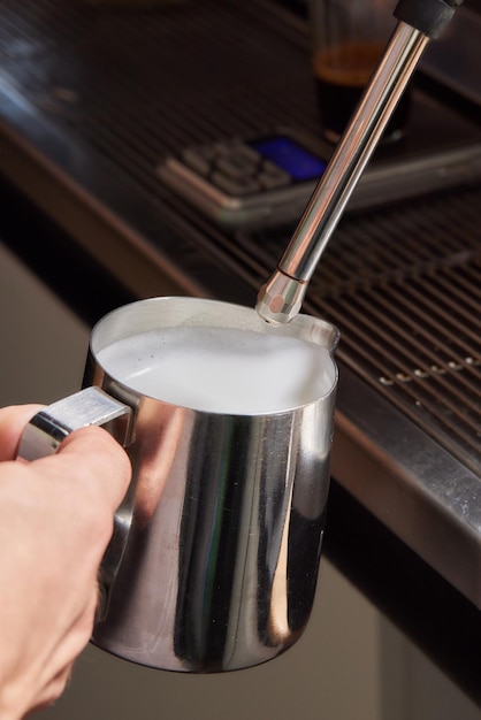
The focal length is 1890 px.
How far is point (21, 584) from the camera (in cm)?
54.3
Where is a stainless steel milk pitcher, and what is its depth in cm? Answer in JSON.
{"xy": [206, 502], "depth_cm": 61.0}
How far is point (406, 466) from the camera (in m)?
0.72
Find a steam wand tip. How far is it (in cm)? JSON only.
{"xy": [281, 298], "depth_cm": 65.3}
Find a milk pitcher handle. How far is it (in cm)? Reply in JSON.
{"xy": [59, 430], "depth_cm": 58.6}
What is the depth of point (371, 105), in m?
0.64
